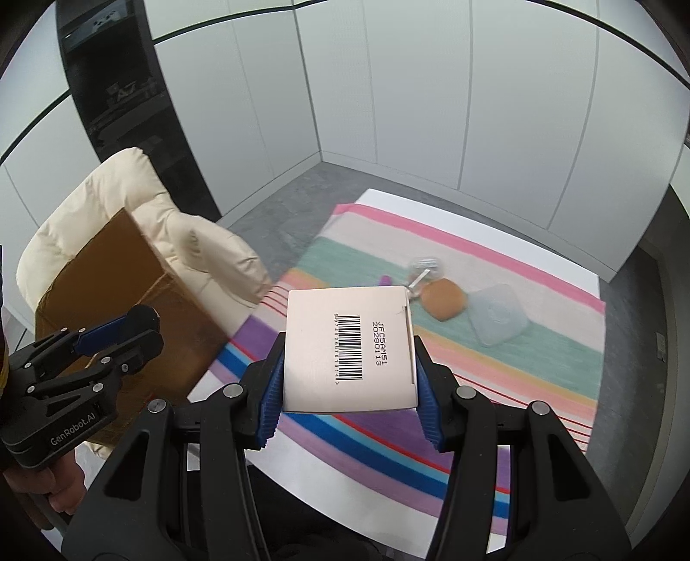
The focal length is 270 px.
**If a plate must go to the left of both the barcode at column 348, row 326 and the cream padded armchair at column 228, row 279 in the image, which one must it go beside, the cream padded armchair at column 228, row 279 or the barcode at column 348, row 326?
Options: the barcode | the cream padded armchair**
the cream padded armchair

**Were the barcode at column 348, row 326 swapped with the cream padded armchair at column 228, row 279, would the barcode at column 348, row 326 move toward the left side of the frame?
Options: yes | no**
yes

